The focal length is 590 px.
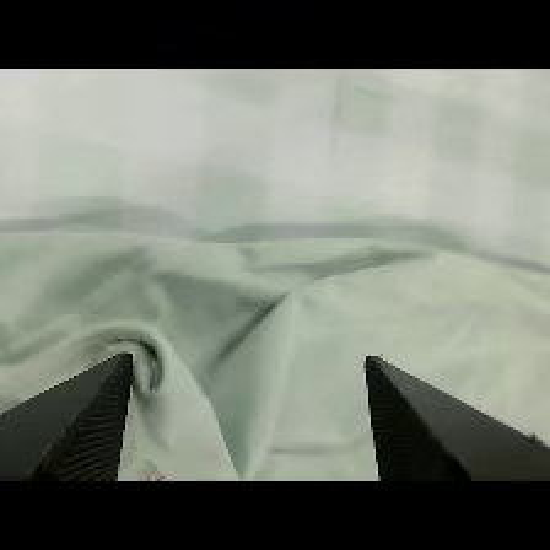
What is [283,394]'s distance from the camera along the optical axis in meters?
0.342

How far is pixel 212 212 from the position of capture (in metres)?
0.311

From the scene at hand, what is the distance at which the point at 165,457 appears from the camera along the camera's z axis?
31.1 centimetres

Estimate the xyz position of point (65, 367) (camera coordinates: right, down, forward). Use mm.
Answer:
(-92, 40, 283)

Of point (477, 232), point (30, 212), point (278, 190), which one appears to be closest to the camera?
point (30, 212)

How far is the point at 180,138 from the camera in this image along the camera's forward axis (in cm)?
29.9

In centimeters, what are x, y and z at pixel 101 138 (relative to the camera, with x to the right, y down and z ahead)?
(-7.3, -6.9, 28.1)

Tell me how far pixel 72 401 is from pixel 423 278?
322mm

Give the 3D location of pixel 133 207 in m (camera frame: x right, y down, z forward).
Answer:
(-0.060, -0.038, 0.291)

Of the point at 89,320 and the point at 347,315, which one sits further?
the point at 347,315

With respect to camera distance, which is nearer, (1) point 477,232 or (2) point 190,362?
(2) point 190,362

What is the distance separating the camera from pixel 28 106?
0.264 m

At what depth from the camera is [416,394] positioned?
0.100 metres

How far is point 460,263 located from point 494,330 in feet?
0.198

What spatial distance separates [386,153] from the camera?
0.361 m

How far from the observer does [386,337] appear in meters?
0.374

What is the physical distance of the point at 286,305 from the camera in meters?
0.337

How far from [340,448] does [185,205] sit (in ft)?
0.584

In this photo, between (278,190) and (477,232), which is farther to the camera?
(477,232)

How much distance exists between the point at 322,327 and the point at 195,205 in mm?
107

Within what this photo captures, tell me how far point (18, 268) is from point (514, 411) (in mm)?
358

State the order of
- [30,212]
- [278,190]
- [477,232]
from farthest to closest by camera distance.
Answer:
[477,232], [278,190], [30,212]

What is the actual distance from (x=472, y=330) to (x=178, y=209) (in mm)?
230
